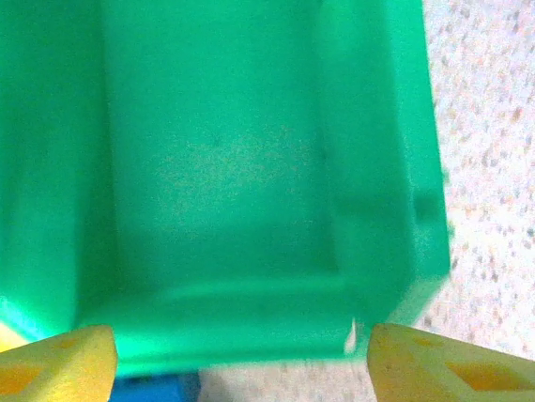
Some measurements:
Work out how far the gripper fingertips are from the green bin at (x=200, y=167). 91 mm
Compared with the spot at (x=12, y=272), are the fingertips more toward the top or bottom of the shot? bottom
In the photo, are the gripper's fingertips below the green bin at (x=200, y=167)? yes
